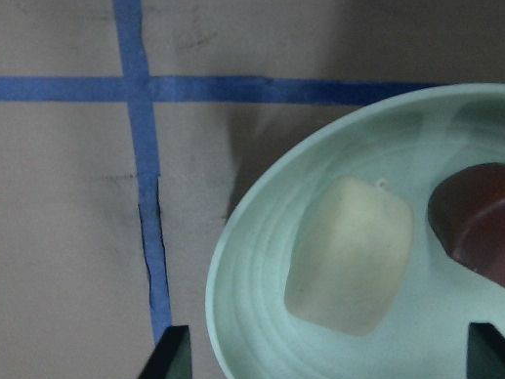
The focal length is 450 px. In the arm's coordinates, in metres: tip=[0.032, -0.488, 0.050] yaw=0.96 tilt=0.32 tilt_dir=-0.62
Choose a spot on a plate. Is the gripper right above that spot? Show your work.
Plate: pixel (412, 139)
Going straight down, the gripper lands at: (323, 310)
Error right in the image ≈ 0.036 m
Error up in the image ≈ 0.056 m
Image right, in the arm's axes = (cos(yaw), sin(yaw)) = (cos(0.96), sin(0.96)) = (0.574, 0.819)
Image up, in the arm's axes = (-sin(yaw), cos(yaw)) = (-0.819, 0.574)
Move = error right × image right + error up × image up = 0.036 × (0.574, 0.819) + 0.056 × (-0.819, 0.574) = (-0.025, 0.062) m
Goal = tip + move = (0.032, -0.488) + (-0.025, 0.062) = (0.007, -0.426) m
Length of the move = √((-0.025)² + 0.062²) = 0.067 m
Lined up (within 0.02 m)? 0.067 ≥ 0.02, so no
